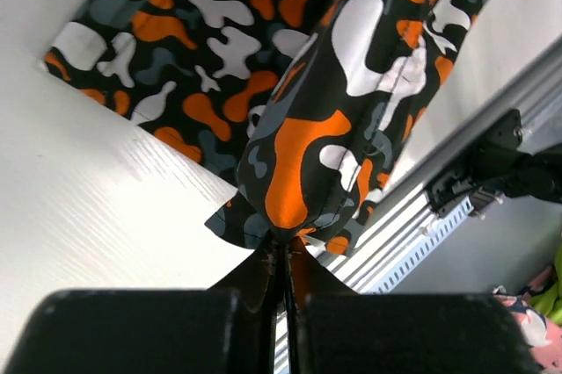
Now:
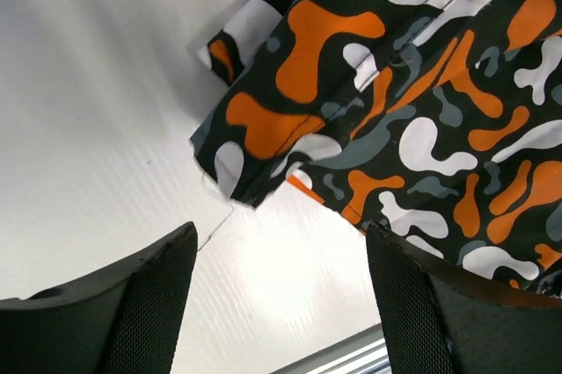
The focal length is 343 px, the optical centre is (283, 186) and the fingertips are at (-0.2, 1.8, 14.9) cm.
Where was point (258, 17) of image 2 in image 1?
[84, 38]
